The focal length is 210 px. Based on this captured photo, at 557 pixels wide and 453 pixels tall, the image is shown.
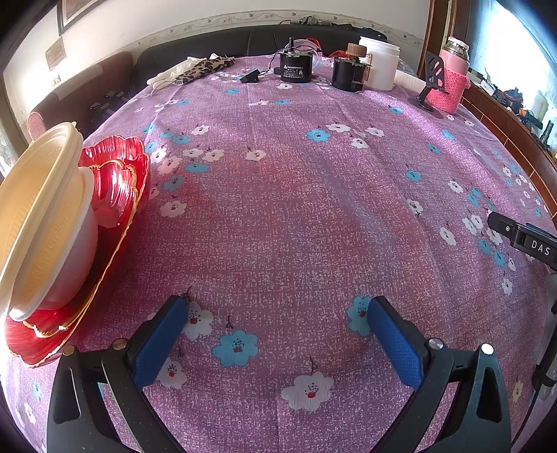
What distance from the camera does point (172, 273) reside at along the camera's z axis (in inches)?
4.75

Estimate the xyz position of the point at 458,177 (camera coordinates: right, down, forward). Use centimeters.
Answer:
(21.3, -6.7, 17.9)

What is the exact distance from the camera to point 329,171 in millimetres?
169

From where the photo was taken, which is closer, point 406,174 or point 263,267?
point 263,267

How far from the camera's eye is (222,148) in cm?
18.9

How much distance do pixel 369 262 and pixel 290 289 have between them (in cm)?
5.2

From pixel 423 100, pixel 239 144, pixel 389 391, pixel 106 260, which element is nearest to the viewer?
pixel 389 391

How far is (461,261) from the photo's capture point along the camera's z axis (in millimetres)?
123

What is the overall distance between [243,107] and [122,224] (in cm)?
20.6

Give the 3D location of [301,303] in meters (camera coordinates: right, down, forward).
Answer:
(0.012, 0.038, 0.112)

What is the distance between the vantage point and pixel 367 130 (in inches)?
8.46

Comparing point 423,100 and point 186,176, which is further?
point 423,100

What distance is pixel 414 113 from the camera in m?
0.23

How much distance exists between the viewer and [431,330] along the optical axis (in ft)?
0.32

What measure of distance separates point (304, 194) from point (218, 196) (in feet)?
0.21

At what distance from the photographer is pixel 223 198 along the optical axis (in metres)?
0.15

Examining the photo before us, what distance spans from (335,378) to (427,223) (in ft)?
0.44

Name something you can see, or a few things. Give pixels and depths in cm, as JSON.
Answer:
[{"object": "red scalloped plate", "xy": [118, 181], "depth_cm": 14.3}, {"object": "purple flowered tablecloth", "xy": [296, 209], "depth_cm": 14.7}, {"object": "leopard-print cloth", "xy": [205, 68], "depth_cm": 35.8}]
